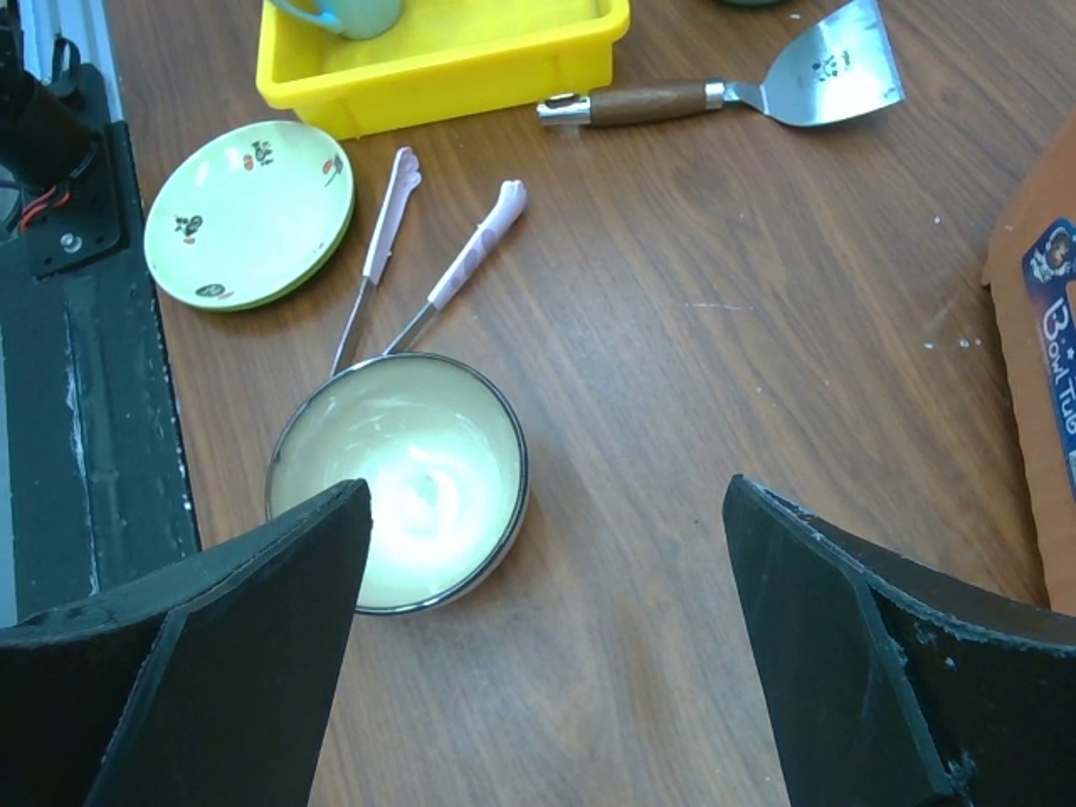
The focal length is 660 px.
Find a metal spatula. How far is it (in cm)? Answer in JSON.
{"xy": [807, 76], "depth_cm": 42.9}
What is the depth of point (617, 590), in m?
0.35
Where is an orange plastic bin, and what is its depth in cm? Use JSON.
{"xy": [1051, 369], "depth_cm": 28.7}
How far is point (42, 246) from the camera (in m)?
0.48
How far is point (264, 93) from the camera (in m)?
0.43
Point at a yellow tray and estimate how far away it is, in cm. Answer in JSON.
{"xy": [436, 59], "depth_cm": 41.5}
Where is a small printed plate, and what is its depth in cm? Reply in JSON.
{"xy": [249, 210], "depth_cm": 46.6}
